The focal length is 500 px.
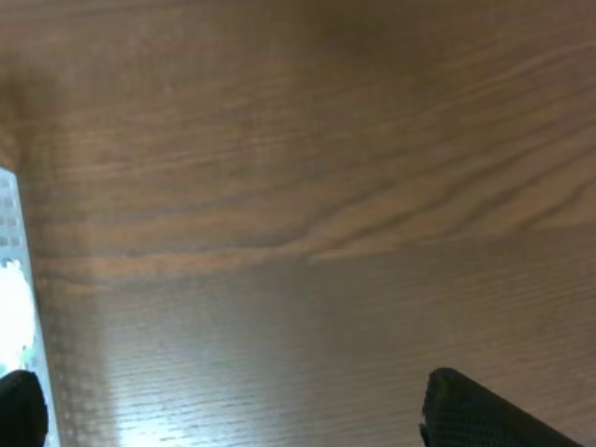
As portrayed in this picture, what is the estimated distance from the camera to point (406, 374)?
351 millimetres

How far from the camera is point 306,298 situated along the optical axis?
34.5 centimetres

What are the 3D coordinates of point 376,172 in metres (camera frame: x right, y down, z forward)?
(0.052, -0.035, 0.353)

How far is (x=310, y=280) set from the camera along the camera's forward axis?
13.61 inches

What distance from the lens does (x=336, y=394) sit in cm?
34.5

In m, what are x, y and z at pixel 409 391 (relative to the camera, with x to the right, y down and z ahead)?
(0.075, 0.115, 0.350)

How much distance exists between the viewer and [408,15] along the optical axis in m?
0.358

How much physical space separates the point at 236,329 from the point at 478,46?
25.7cm

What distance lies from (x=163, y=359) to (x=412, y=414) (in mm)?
175

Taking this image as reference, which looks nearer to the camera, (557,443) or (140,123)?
(557,443)

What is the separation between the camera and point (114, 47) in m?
0.337

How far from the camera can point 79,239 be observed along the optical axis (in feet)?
1.083

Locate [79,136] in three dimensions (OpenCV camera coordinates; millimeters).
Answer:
(-155, -62, 332)

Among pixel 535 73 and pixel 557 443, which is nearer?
pixel 557 443

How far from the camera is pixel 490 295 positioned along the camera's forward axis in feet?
1.174

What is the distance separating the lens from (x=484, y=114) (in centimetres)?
36.1

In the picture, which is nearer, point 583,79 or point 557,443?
point 557,443

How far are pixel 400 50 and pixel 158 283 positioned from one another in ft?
0.766

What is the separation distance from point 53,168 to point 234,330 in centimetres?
17.2

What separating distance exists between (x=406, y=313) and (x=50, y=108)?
288mm

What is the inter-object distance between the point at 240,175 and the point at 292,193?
3.8 cm

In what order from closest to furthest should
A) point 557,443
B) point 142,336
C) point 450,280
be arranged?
point 557,443, point 142,336, point 450,280

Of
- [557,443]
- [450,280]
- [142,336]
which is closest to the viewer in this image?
[557,443]
